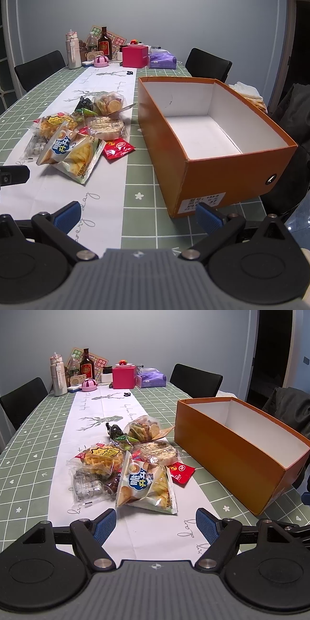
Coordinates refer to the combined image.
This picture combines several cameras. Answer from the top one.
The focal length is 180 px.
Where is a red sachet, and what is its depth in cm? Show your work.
Pixel: (117, 148)
Opposite edges: (103, 154), (130, 144)
Size in pixels = sqrt((130 - 103)**2 + (154 - 144)**2) = 29 px
True size ~ 6.0 cm
Depth = focal length * true size / size in pixels = 180 * 6.0 / 29 = 37.2 cm
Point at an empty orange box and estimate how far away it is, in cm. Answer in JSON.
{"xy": [234, 172], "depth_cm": 20.3}
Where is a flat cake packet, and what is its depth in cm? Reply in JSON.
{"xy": [106, 127], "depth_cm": 37.9}
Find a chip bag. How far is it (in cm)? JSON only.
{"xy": [69, 155], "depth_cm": 30.7}
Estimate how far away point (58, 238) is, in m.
0.064
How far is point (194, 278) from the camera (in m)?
0.044
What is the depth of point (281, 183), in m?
0.531
